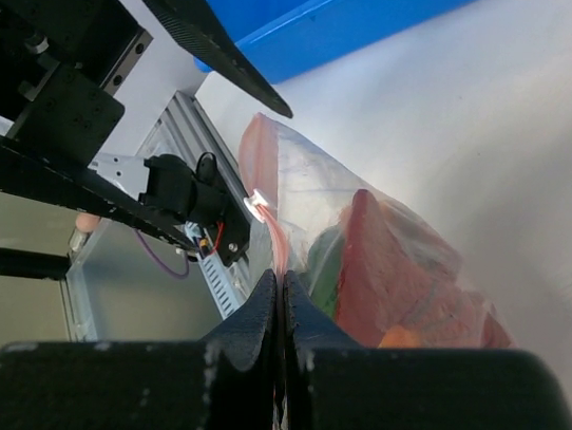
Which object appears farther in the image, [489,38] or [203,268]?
[203,268]

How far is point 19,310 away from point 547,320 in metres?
1.348

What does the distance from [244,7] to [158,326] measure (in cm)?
54.2

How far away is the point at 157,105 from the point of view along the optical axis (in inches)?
33.09

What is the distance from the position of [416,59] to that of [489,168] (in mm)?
165

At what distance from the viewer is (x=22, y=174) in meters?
0.163

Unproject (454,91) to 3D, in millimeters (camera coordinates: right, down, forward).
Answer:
(182, -133, 451)

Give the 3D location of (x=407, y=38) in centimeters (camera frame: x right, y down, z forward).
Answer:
(14.7, -21.2, 50.4)

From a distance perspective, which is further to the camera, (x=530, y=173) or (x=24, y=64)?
(x=530, y=173)

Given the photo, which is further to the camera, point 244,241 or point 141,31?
point 244,241

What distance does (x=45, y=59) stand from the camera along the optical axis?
184 mm

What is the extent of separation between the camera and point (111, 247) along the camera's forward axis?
0.892m

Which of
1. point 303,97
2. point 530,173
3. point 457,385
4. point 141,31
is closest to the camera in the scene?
point 457,385

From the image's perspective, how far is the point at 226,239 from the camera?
63.4cm

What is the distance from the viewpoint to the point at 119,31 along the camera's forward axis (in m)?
0.215

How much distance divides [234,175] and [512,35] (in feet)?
1.378

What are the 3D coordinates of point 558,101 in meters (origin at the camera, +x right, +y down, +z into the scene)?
(0.250, -0.104, 0.382)

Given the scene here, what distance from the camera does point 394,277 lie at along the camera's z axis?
18.4 cm

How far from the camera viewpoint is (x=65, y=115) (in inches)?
7.77

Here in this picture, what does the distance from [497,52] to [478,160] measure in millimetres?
115

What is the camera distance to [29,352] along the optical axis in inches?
1.43

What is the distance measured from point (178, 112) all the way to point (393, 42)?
454 mm

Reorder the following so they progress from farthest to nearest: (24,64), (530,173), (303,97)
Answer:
1. (303,97)
2. (530,173)
3. (24,64)
